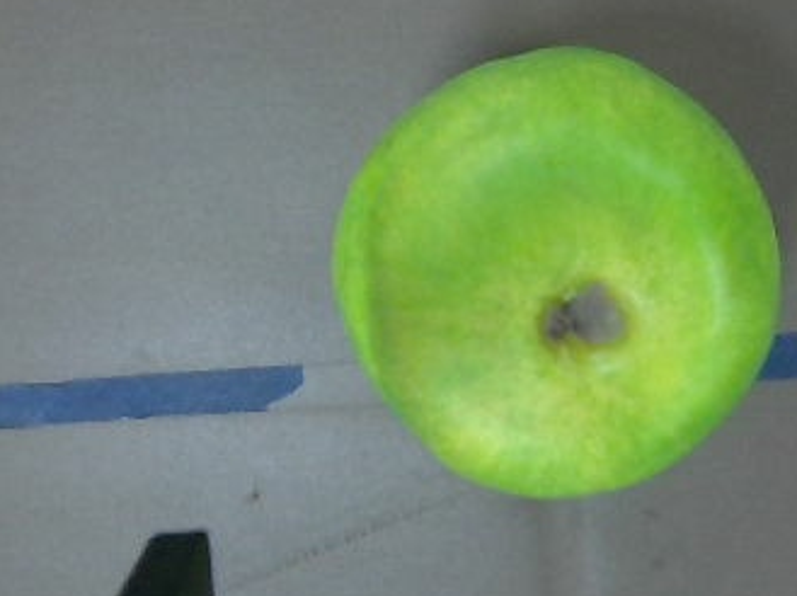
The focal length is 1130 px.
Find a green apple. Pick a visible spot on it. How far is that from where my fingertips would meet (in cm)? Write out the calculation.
Where the fingertips would meet: pixel (549, 554), depth ≈ 16.0 cm
Green apple: pixel (553, 260), depth ≈ 18.4 cm
Forward = object depth − fingertip depth = 18.4 − 16.0 = 2.4 cm
Right of the fingertips ≈ 0.2 cm
Down from the fingertips ≈ -4.0 cm
Total distance = √(forward² + right² + down²) = √(2.4² + 0.2² + (-4.0)²) = 4.7 cm
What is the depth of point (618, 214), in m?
0.182
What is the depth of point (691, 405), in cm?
18.6
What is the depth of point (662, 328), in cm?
18.3
